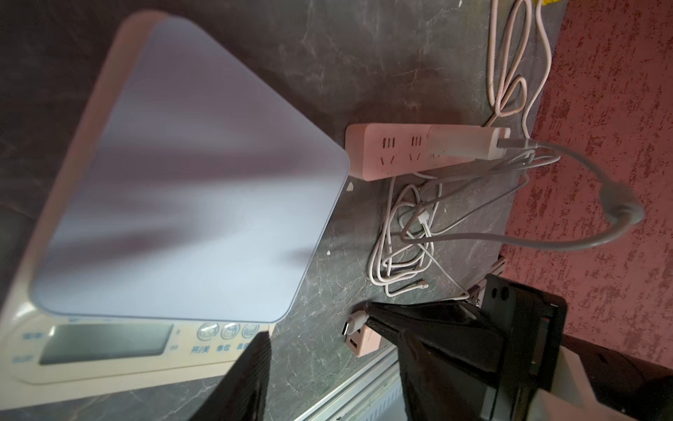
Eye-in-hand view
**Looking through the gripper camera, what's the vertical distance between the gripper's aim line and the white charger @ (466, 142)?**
up: 4.1 cm

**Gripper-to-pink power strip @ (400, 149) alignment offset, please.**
right: 6.2 cm / up: 3.5 cm

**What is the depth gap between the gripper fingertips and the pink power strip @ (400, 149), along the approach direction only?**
15.8 cm

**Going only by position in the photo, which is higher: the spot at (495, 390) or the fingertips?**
the fingertips

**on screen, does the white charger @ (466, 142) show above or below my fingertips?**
above

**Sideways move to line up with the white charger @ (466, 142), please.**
right: 12.1 cm

